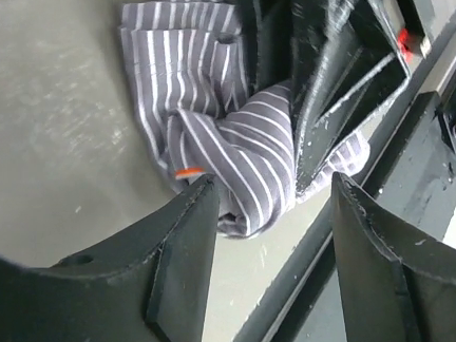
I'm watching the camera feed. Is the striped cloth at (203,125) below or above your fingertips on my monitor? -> above
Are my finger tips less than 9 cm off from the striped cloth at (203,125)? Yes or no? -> yes
